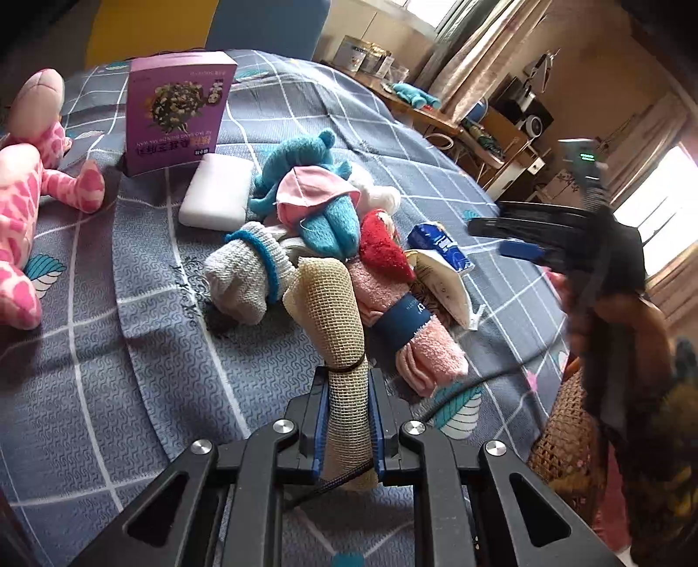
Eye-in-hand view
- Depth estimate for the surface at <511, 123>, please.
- 139.2 centimetres
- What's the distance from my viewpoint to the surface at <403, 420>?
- 8.5 centimetres
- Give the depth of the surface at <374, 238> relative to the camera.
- 19.9 centimetres
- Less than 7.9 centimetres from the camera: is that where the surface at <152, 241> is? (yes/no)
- No
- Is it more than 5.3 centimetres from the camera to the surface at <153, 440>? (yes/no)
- Yes
